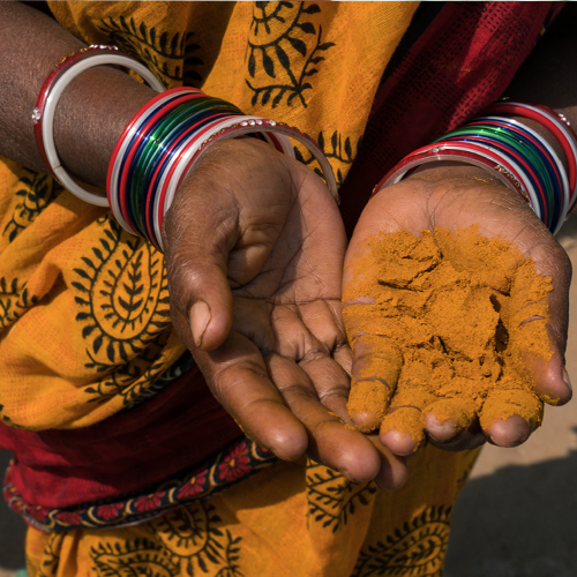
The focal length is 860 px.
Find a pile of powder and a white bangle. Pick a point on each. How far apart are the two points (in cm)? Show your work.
Pile of powder: at (444, 330), depth ~ 38.2 cm
White bangle: at (52, 104), depth ~ 39.1 cm
Gap across the image ~ 20.3 cm
Depth gap = 39.1 - 38.2 = 0.9 cm
Straight-line distance = sqrt(gap across the image**2 + depth gap**2) = sqrt(20.3**2 + 0.9**2) = 20.3 cm
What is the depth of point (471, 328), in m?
0.37
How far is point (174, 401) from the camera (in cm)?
42.4
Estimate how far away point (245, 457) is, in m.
0.43
